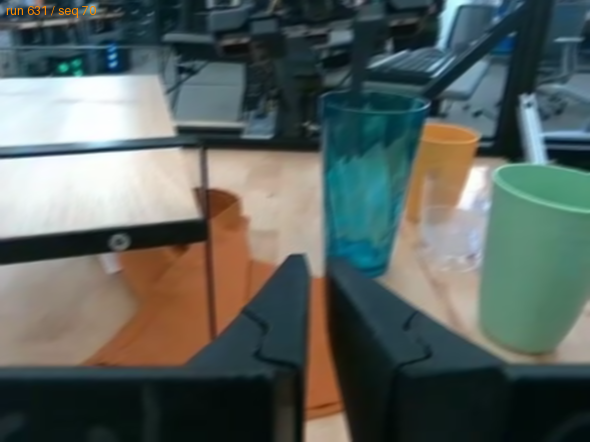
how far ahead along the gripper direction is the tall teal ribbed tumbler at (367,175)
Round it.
approx. 24 cm
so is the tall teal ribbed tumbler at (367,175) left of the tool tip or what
no
